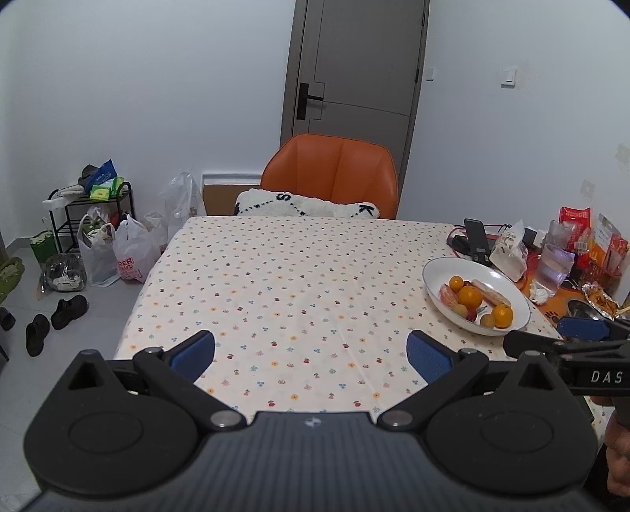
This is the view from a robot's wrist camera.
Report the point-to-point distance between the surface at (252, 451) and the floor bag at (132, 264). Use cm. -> ~166.0 cm
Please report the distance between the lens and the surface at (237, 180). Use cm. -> The depth is 175.5 cm.
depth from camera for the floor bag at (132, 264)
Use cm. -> The depth is 139.1 cm.
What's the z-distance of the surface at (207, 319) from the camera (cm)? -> The surface at (207, 319) sits about 36.6 cm away.
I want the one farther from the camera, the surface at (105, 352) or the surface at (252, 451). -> the surface at (105, 352)
